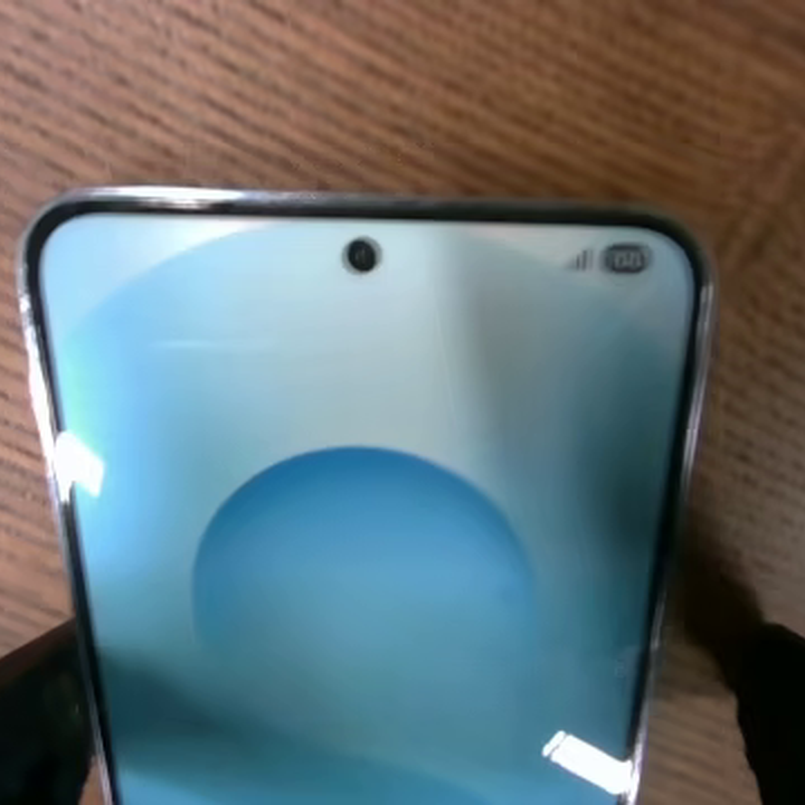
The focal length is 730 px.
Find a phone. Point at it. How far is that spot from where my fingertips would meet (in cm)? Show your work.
Where the fingertips would meet: at (427, 661), depth ≈ 9.5 cm
Phone: at (367, 387), depth ≈ 7.9 cm
Ahead = object depth - fingertip depth = 7.9 - 9.5 = -1.6 cm
Right of the fingertips ≈ -0.6 cm
Down from the fingertips ≈ -3.6 cm
Straight-line distance = √(ahead² + right² + down²) = √((-1.6)² + (-0.6)² + (-3.6)²) = 4.0 cm
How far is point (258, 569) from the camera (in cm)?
8.4
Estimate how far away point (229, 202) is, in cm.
7.9
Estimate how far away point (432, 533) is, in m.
0.083
